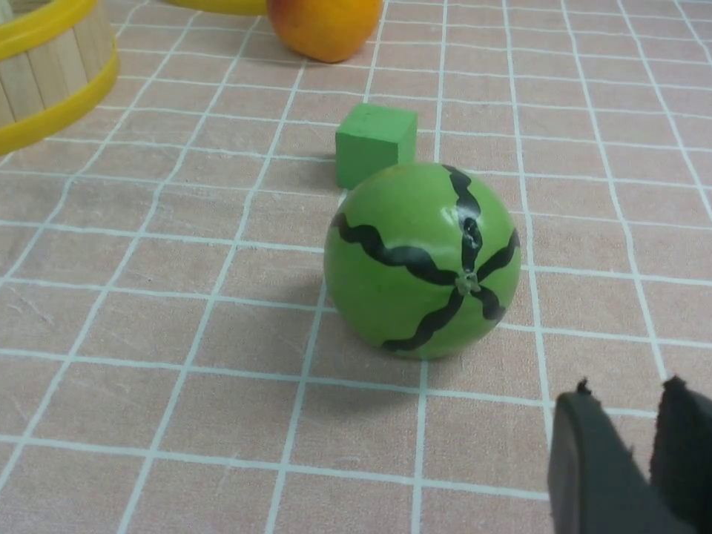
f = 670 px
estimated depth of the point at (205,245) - 337 millimeters
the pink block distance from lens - Not in view
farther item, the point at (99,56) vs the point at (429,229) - The point at (99,56)
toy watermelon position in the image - (420,259)
